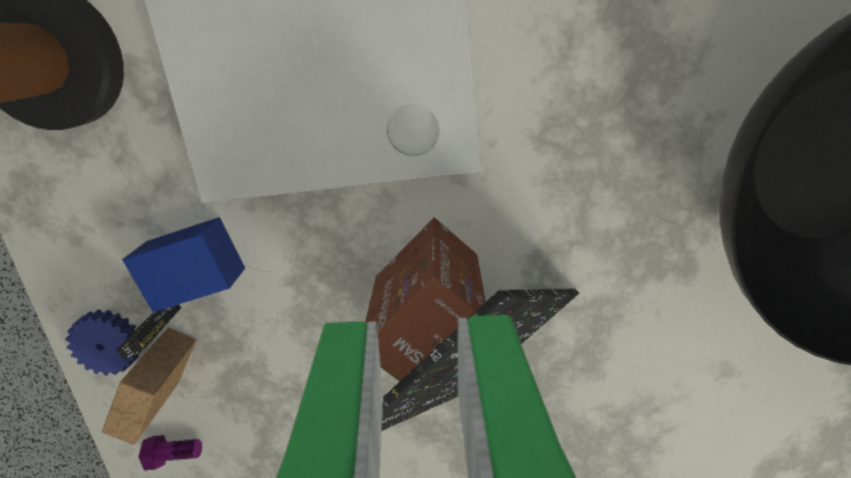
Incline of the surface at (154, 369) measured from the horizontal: 90 degrees
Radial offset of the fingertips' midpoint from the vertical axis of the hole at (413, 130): 1.2 centimetres
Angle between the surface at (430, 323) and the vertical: 90 degrees
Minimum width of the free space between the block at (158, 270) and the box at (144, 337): 0.7 centimetres
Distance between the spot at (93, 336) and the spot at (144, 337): 7.8 centimetres
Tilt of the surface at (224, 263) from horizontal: 89 degrees
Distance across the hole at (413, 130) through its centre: 3.4 centimetres
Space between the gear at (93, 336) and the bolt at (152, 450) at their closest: 6.6 centimetres
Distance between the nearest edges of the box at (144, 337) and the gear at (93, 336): 2.4 centimetres
